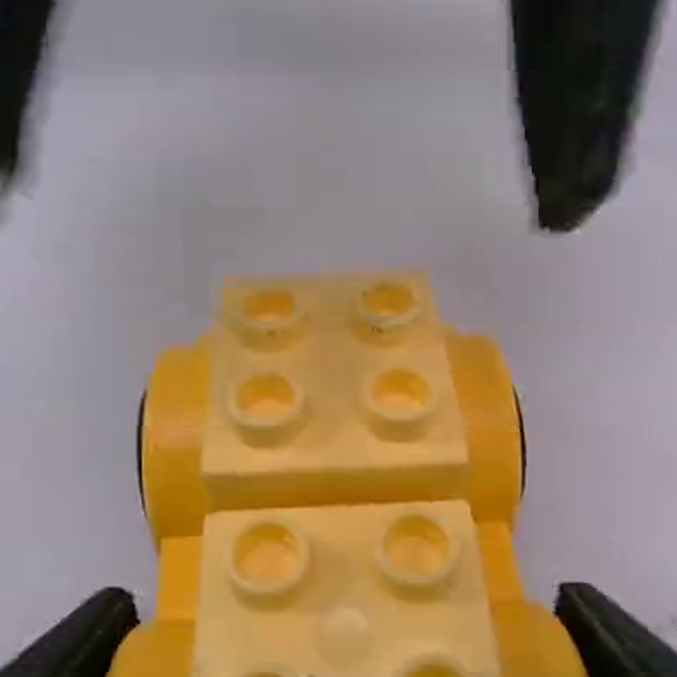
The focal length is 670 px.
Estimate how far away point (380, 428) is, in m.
0.079
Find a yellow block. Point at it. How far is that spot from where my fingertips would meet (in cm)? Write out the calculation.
Where the fingertips would meet: pixel (353, 624), depth ≈ 9.5 cm
Yellow block: pixel (349, 657), depth ≈ 6.6 cm
Ahead = object depth - fingertip depth = 6.6 - 9.5 = -2.9 cm
Right of the fingertips ≈ -0.1 cm
Down from the fingertips ≈ -0.7 cm
Straight-line distance = √(ahead² + right² + down²) = √((-2.9)² + (-0.1)² + (-0.7)²) = 3.0 cm
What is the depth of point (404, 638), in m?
0.067
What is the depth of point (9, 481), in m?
0.127
